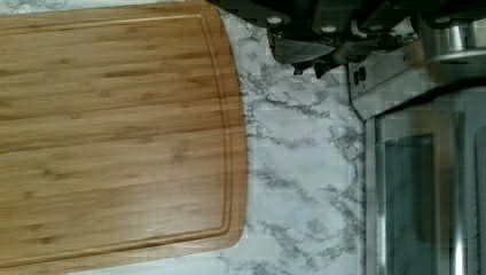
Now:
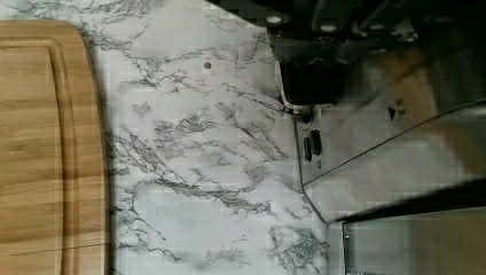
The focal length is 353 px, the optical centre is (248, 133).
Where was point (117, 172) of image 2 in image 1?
[242, 94]
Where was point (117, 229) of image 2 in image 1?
[246, 126]
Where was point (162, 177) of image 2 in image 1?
[266, 97]
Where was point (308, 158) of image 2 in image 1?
[356, 83]
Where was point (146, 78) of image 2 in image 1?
[252, 36]
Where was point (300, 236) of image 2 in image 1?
[347, 131]
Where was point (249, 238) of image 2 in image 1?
[317, 132]
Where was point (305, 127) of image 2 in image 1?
[355, 65]
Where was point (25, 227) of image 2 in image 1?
[203, 123]
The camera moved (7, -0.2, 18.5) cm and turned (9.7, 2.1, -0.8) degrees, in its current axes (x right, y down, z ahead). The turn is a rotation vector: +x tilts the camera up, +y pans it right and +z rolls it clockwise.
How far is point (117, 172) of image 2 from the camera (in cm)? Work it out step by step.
In image 1: (242, 94)
Lens distortion: small
Corrected for the turn = (242, 94) rotated by (-9.7, -2.1, 0.8) degrees = (229, 154)
Parallax in x = 229 - 117 = 112 px
Pixels from centre = 229 - 248 = -19 px
Depth = (focal length · move right - pixels from centre · move ahead) / parallax = (353 · 7 - (-19) · 18.5) / 112 = (2471 - (-351.5)) / 112 = 2822.5 / 112 = 25.2 cm
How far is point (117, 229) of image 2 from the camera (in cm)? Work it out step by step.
In image 1: (246, 126)
Lens distortion: small
Corrected for the turn = (246, 126) rotated by (-9.7, -2.1, 0.8) degrees = (233, 186)
Parallax in x = 233 - 117 = 116 px
Pixels from centre = 233 - 248 = -15 px
Depth = (focal length · move right - pixels from centre · move ahead) / parallax = (353 · 7 - (-15) · 18.5) / 116 = (2471 - (-277.5)) / 116 = 2748.5 / 116 = 23.7 cm
